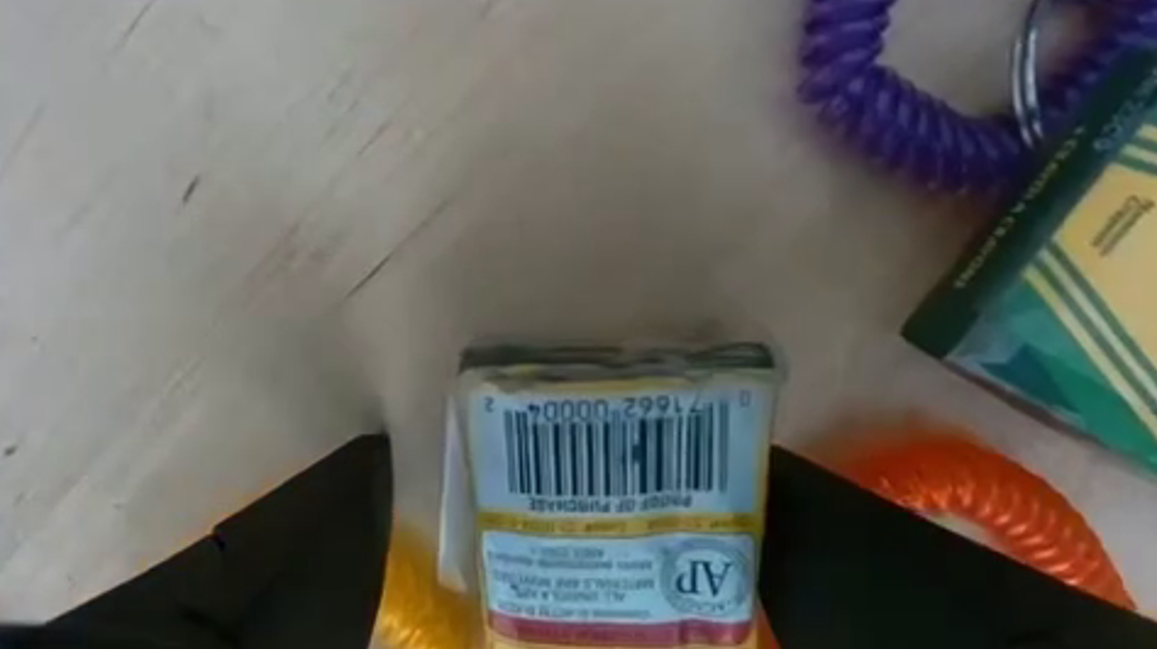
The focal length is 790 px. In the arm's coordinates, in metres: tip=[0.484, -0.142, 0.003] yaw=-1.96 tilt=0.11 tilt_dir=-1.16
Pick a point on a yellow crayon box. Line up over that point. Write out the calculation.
Yellow crayon box: at (613, 547)
Going straight down, the gripper lands at: (558, 472)
Gap right in the picture ≈ 0.002 m
Gap up in the picture ≈ 0.002 m
Picture right, in the arm's axes = (cos(yaw), sin(yaw)) = (cos(-1.96), sin(-1.96)) = (-0.379, -0.925)
Picture up, in the arm's axes = (-sin(yaw), cos(yaw)) = (0.925, -0.379)
Move = gap right * picture right + gap up * picture up = 0.002 * (-0.379, -0.925) + 0.002 * (0.925, -0.379) = (0.001, -0.003) m
Target = tip + move = (0.484, -0.142) + (0.001, -0.003) = (0.485, -0.145) m
Distance to move = sqrt(0.001^2 + (-0.003)^2) = 0.003 m
Lined up before moving (within 0.02 m)? 0.003 < 0.02, so yes
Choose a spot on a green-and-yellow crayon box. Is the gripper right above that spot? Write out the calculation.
Green-and-yellow crayon box: at (1126, 254)
Going straight down, the gripper lands at: (558, 472)
Gap right in the picture ≈ 0.057 m
Gap up in the picture ≈ 0.033 m
Picture right, in the arm's axes = (cos(yaw), sin(yaw)) = (cos(-1.96), sin(-1.96)) = (-0.379, -0.925)
Picture up, in the arm's axes = (-sin(yaw), cos(yaw)) = (0.925, -0.379)
Move = gap right * picture right + gap up * picture up = 0.057 * (-0.379, -0.925) + 0.033 * (0.925, -0.379) = (0.009, -0.065) m
Target = tip + move = (0.484, -0.142) + (0.009, -0.065) = (0.493, -0.207) m
Distance to move = sqrt(0.009^2 + (-0.065)^2) = 0.066 m
Lined up (within 0.02 m)? 0.066 >= 0.02, so no
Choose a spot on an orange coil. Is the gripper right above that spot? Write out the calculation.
Orange coil: at (992, 501)
Going straight down, the gripper lands at: (558, 472)
Gap right in the picture ≈ 0.050 m
Gap up in the picture ≈ 0.003 m
Picture right, in the arm's axes = (cos(yaw), sin(yaw)) = (cos(-1.96), sin(-1.96)) = (-0.379, -0.925)
Picture up, in the arm's axes = (-sin(yaw), cos(yaw)) = (0.925, -0.379)
Move = gap right * picture right + gap up * picture up = 0.050 * (-0.379, -0.925) + 0.003 * (0.925, -0.379) = (-0.016, -0.047) m
Target = tip + move = (0.484, -0.142) + (-0.016, -0.047) = (0.468, -0.189) m
Distance to move = sqrt((-0.016)^2 + (-0.047)^2) = 0.050 m
Lined up (within 0.02 m)? 0.050 >= 0.02, so no
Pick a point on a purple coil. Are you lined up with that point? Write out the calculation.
Purple coil: at (967, 35)
Going straight down, the gripper lands at: (558, 472)
Gap right in the picture ≈ 0.038 m
Gap up in the picture ≈ 0.055 m
Picture right, in the arm's axes = (cos(yaw), sin(yaw)) = (cos(-1.96), sin(-1.96)) = (-0.379, -0.925)
Picture up, in the arm's axes = (-sin(yaw), cos(yaw)) = (0.925, -0.379)
Move = gap right * picture right + gap up * picture up = 0.038 * (-0.379, -0.925) + 0.055 * (0.925, -0.379) = (0.036, -0.056) m
Target = tip + move = (0.484, -0.142) + (0.036, -0.056) = (0.520, -0.198) m
Distance to move = sqrt(0.036^2 + (-0.056)^2) = 0.067 m
Lined up (within 0.02 m)? 0.067 >= 0.02, so no
